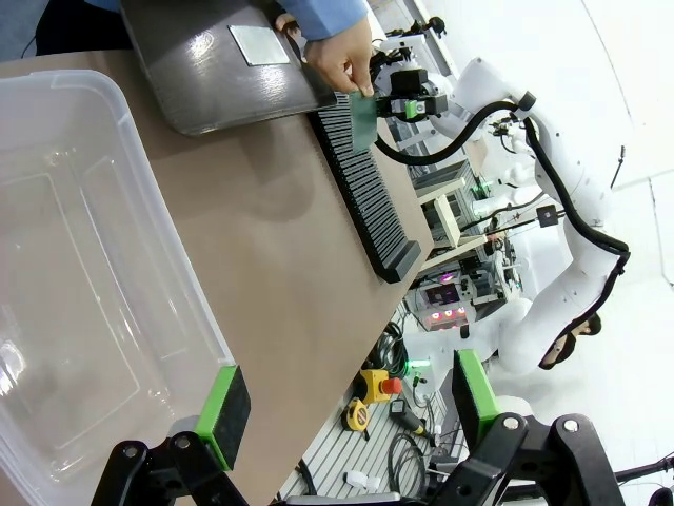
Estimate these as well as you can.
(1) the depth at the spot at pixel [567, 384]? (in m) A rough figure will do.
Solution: 2.31
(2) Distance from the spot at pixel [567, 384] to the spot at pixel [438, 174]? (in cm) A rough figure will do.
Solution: 185
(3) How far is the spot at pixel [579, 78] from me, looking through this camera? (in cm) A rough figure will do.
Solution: 250
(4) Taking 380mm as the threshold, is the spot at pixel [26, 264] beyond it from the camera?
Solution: no
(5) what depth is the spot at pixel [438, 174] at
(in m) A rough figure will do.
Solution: 2.80
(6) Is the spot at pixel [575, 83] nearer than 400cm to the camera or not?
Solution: yes
